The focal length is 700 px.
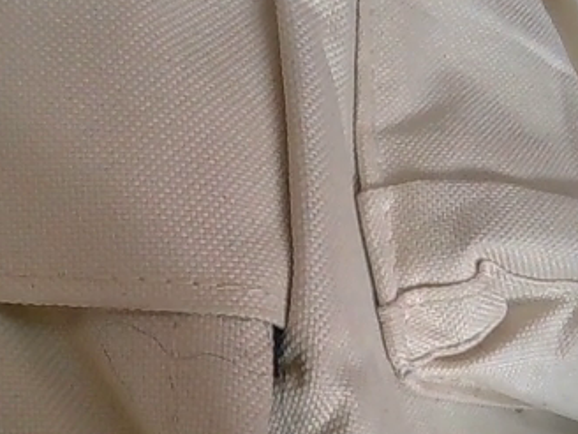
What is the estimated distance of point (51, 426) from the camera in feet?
0.313

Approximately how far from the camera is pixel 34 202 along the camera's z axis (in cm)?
10.0

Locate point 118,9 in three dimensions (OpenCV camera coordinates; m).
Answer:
(-0.026, -0.032, 0.109)

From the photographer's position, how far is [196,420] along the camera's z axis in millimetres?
87

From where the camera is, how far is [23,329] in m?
0.102

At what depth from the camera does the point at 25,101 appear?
10.4 cm

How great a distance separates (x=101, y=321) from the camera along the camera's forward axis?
0.097m

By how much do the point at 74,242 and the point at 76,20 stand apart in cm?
3.5

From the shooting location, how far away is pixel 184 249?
9.3 cm

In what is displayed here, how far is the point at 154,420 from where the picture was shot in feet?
0.289

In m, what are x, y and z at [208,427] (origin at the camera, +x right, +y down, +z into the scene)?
(-0.010, 0.027, 0.087)

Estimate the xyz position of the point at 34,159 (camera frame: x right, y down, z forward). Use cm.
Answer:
(-3.8, -0.9, 10.2)

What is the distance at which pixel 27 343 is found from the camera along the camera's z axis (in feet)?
0.331
